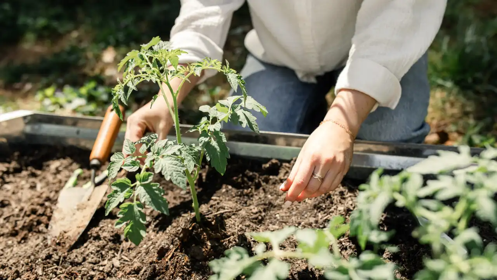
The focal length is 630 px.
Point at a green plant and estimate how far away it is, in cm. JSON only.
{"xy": [166, 149], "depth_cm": 87.6}
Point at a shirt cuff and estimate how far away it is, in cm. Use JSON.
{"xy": [371, 82], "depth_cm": 103.1}
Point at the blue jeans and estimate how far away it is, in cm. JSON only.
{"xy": [314, 106], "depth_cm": 133.9}
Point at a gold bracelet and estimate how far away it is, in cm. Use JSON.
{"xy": [341, 126], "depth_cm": 99.1}
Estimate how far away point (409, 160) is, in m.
1.057
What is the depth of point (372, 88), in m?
1.031
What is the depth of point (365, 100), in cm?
104.2
